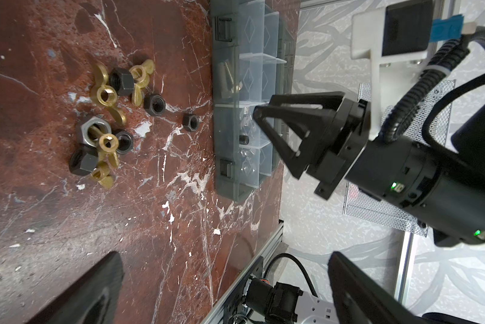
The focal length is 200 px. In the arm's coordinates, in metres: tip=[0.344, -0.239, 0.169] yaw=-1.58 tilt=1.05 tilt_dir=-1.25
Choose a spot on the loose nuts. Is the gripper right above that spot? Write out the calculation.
Loose nuts: pixel (105, 127)
Where the gripper would land: (73, 193)
Offset right in the image ≈ 0.026 m
Offset up in the image ≈ 0.051 m
Image right, in the arm's axes = (cos(yaw), sin(yaw)) = (cos(-1.58), sin(-1.58)) = (-0.009, -1.000)
Image up, in the arm's axes = (-sin(yaw), cos(yaw)) = (1.000, -0.009)
Move = offset right × image right + offset up × image up = 0.026 × (-0.009, -1.000) + 0.051 × (1.000, -0.009) = (0.051, -0.026) m
New position = tip + move = (0.344, -0.239) + (0.051, -0.026) = (0.395, -0.265) m
Length of the move = √(0.051² + (-0.026)²) = 0.057 m
Lined up (within 0.02 m)? 0.057 ≥ 0.02, so no
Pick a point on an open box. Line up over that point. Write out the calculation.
Open box: pixel (222, 70)
Where the gripper would land: (73, 193)
Offset right in the image ≈ 0.192 m
Offset up in the image ≈ 0.117 m
Image right, in the arm's axes = (cos(yaw), sin(yaw)) = (cos(-1.58), sin(-1.58)) = (-0.009, -1.000)
Image up, in the arm's axes = (-sin(yaw), cos(yaw)) = (1.000, -0.009)
Move = offset right × image right + offset up × image up = 0.192 × (-0.009, -1.000) + 0.117 × (1.000, -0.009) = (0.115, -0.193) m
New position = tip + move = (0.344, -0.239) + (0.115, -0.193) = (0.459, -0.432) m
Length of the move = √(0.115² + (-0.193)²) = 0.225 m
Lined up already (within 0.02 m)? 0.225 ≥ 0.02, so no
